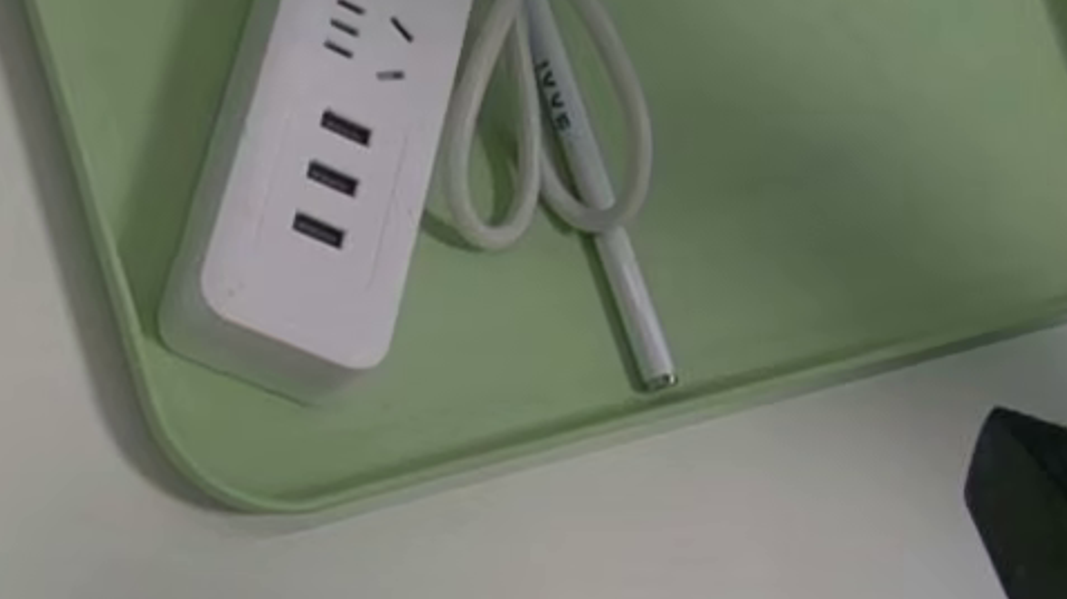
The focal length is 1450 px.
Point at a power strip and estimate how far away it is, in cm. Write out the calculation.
Pixel: (325, 139)
Opposite edges: (255, 2), (456, 62)
Size in the image = √((456 − 255)² + (62 − 2)²) = 210 px
Real size ≈ 5.2 cm
Distance from the camera = focal length × real size ÷ size in the image = 1450 × 5.2 ÷ 210 = 35.9 cm
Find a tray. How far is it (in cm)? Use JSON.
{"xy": [902, 202], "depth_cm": 45.7}
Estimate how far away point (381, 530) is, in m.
0.361
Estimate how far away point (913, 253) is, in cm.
45.4
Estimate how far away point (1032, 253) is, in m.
0.478
